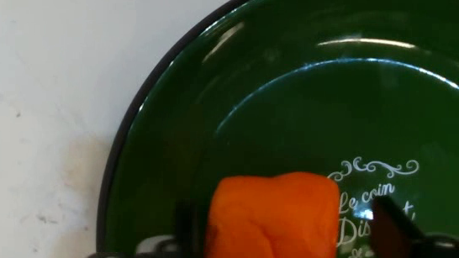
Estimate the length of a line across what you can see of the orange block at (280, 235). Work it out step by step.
Actual size ≈ 4.6 cm
Edges: (207, 229), (336, 240)
Size in pixels = √((336 − 207)² + (240 − 229)²) = 129 px
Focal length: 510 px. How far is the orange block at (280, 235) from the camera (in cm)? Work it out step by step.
Depth = focal length × actual size ÷ size in pixels = 510 × 4.6 ÷ 129 = 18.2 cm
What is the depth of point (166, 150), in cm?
22.5
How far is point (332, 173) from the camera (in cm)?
22.9
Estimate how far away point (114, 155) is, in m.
0.214
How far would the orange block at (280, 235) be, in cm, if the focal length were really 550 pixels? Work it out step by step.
Depth = focal length × actual size ÷ size in pixels = 550 × 4.6 ÷ 129 = 19.6 cm
